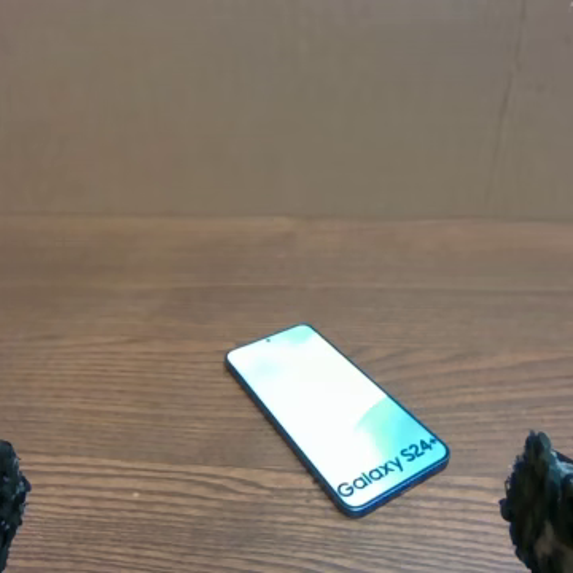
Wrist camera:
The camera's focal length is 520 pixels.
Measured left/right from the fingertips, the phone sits 5.5 centimetres to the right.
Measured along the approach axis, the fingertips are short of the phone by 16.3 centimetres.
